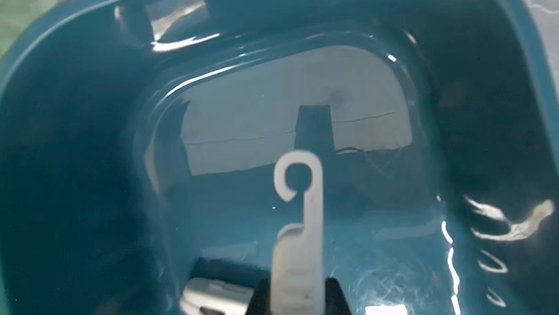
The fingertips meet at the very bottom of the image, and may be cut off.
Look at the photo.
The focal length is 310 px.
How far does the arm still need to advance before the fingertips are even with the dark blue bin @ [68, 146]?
Around 1.3 inches forward.
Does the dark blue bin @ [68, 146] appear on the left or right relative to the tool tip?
Pretty sure it's left.
